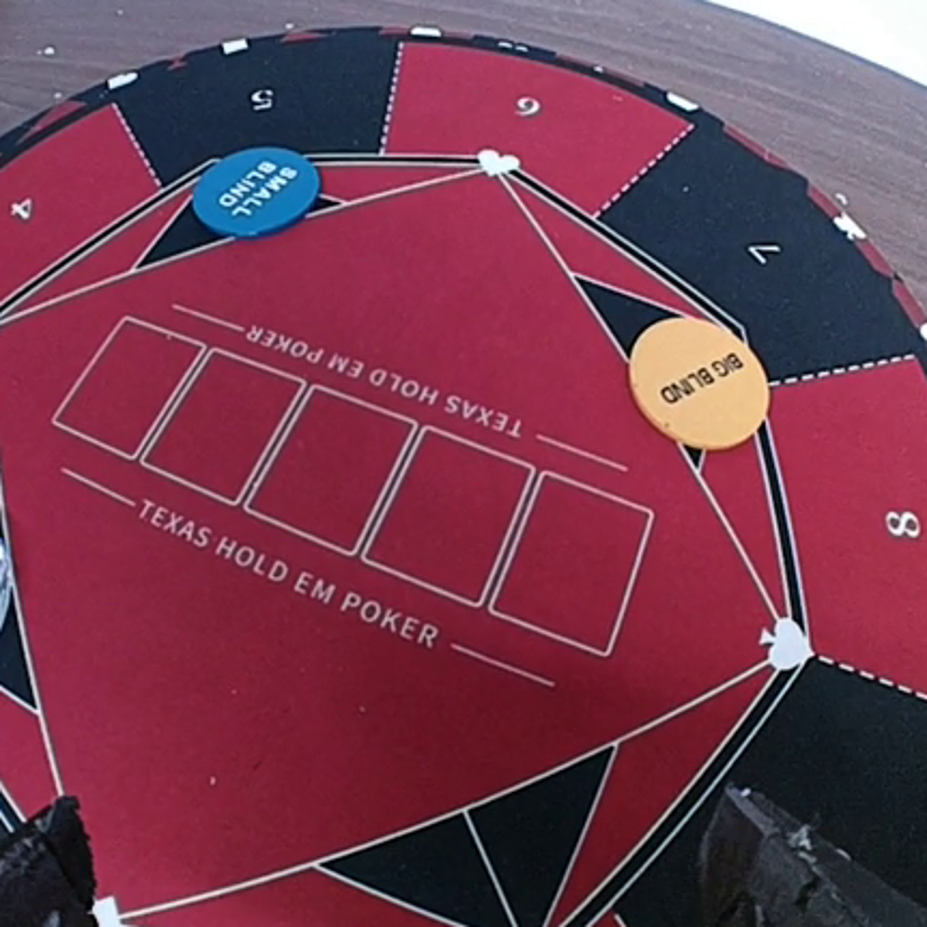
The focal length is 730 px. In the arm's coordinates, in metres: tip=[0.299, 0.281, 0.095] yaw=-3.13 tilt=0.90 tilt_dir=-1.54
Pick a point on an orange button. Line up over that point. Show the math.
Orange button: pixel (700, 386)
Going straight down, the gripper lands at: (413, 840)
Error right in the picture ~ 0.094 m
Error up in the picture ~ 0.128 m
Picture right, in the arm's axes = (cos(yaw), sin(yaw)) = (cos(-3.13), sin(-3.13)) = (-1.000, -0.012)
Picture up, in the arm's axes = (-sin(yaw), cos(yaw)) = (0.012, -1.000)
Move = error right * picture right + error up * picture up = 0.094 * (-1.000, -0.012) + 0.128 * (0.012, -1.000) = (-0.092, -0.129) m
New position = tip + move = (0.299, 0.281) + (-0.092, -0.129) = (0.207, 0.152) m
Distance to move = sqrt((-0.092)**2 + (-0.129)**2) = 0.158 m
Lined up to begin with (within 0.02 m)? 0.158 >= 0.02, so no
